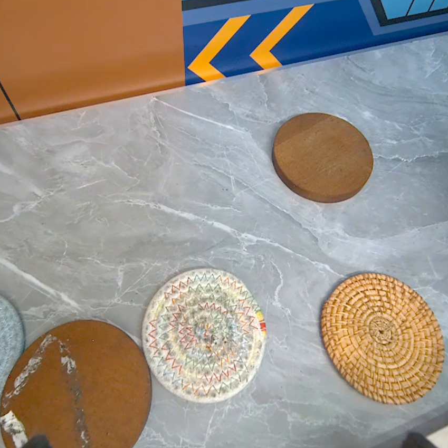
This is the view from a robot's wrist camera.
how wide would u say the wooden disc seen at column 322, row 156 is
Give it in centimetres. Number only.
11
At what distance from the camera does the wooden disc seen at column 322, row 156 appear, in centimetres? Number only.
38
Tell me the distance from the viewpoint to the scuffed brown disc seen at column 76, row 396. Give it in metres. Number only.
0.27
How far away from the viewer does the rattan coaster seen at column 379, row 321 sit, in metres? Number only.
0.32
